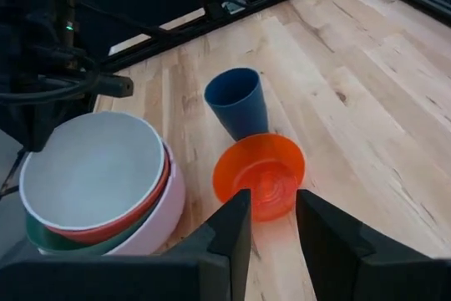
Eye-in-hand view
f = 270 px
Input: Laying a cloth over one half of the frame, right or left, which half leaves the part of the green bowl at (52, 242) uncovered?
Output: right
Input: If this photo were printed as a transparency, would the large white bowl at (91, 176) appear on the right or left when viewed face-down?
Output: right
